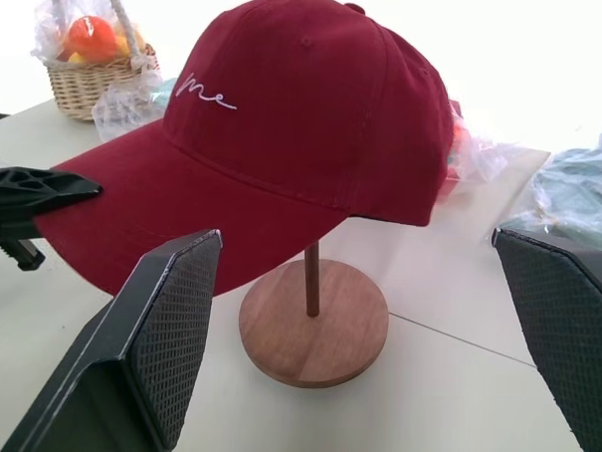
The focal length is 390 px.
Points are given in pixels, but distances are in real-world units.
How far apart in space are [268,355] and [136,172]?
19.3 cm

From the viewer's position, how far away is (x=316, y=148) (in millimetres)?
192

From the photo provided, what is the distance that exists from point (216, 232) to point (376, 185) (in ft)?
0.37

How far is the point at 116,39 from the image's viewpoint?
66.2 centimetres

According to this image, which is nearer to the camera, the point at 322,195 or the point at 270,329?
the point at 322,195

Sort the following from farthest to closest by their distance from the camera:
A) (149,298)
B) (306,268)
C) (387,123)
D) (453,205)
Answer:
(453,205) > (306,268) > (387,123) > (149,298)

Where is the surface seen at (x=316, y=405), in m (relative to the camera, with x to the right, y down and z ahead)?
(0.013, 0.138, 0.305)

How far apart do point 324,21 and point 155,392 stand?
0.639ft

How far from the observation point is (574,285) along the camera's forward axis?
0.234 feet

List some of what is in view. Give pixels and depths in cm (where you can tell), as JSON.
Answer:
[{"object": "wicker basket", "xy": [91, 77], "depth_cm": 66.7}, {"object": "table", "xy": [464, 400]}, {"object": "hat stand", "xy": [313, 320], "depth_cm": 35.6}]

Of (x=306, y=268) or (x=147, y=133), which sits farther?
(x=306, y=268)

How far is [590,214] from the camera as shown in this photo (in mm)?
417

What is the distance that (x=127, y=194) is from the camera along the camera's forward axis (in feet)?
0.64

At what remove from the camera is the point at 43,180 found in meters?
0.19

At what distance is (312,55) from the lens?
192 mm

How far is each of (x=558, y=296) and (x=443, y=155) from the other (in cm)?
13.0

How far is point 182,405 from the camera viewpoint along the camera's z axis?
0.241ft

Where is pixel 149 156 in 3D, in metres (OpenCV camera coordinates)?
(-0.083, -0.038, 0.215)
